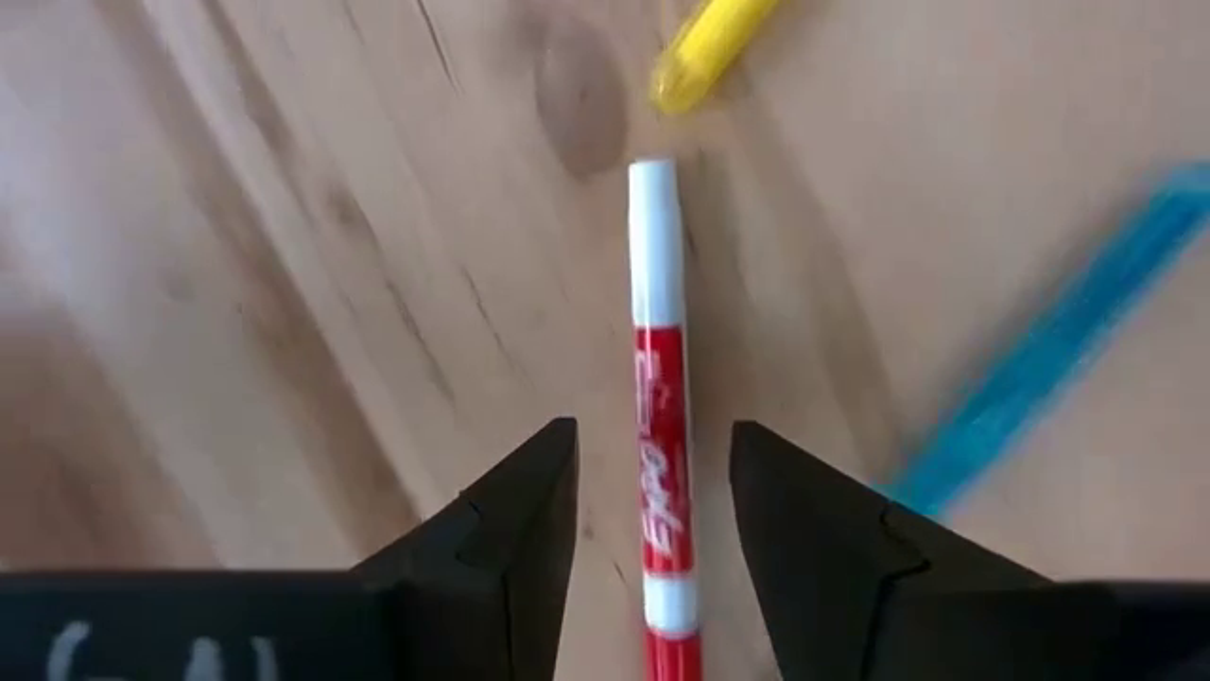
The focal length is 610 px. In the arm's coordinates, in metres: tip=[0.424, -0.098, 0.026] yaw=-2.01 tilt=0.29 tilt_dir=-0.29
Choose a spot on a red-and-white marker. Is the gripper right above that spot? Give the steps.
Red-and-white marker: at (660, 481)
Spot straight below the gripper: (664, 447)
Error right in the picture ~ -0.001 m
Error up in the picture ~ -0.006 m
Picture right, in the arm's axes = (cos(yaw), sin(yaw)) = (cos(-2.01), sin(-2.01)) = (-0.425, -0.905)
Picture up, in the arm's axes = (-sin(yaw), cos(yaw)) = (0.905, -0.425)
Move = error right * picture right + error up * picture up = -0.001 * (-0.425, -0.905) + (-0.006) * (0.905, -0.425) = (-0.005, 0.003) m
Goal = tip + move = (0.424, -0.098) + (-0.005, 0.003) = (0.419, -0.095) m
Distance to move = sqrt((-0.005)**2 + 0.003**2) = 0.006 m
Lined up (within 0.02 m)? 0.006 < 0.02, so yes
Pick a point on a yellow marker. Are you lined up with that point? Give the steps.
Yellow marker: at (719, 53)
Spot straight below the gripper: (664, 447)
Error right in the picture ~ 0.009 m
Error up in the picture ~ 0.070 m
Picture right, in the arm's axes = (cos(yaw), sin(yaw)) = (cos(-2.01), sin(-2.01)) = (-0.425, -0.905)
Picture up, in the arm's axes = (-sin(yaw), cos(yaw)) = (0.905, -0.425)
Move = error right * picture right + error up * picture up = 0.009 * (-0.425, -0.905) + 0.070 * (0.905, -0.425) = (0.060, -0.038) m
Goal = tip + move = (0.424, -0.098) + (0.060, -0.038) = (0.484, -0.136) m
Distance to move = sqrt(0.060**2 + (-0.038)**2) = 0.071 m
Lined up (within 0.02 m)? 0.071 >= 0.02, so no
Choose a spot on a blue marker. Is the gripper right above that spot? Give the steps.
Blue marker: at (1031, 386)
Spot straight below the gripper: (664, 447)
Error right in the picture ~ 0.068 m
Error up in the picture ~ 0.011 m
Picture right, in the arm's axes = (cos(yaw), sin(yaw)) = (cos(-2.01), sin(-2.01)) = (-0.425, -0.905)
Picture up, in the arm's axes = (-sin(yaw), cos(yaw)) = (0.905, -0.425)
Move = error right * picture right + error up * picture up = 0.068 * (-0.425, -0.905) + 0.011 * (0.905, -0.425) = (-0.019, -0.066) m
Goal = tip + move = (0.424, -0.098) + (-0.019, -0.066) = (0.405, -0.164) m
Distance to move = sqrt((-0.019)**2 + (-0.066)**2) = 0.069 m
Lined up (within 0.02 m)? 0.069 >= 0.02, so no
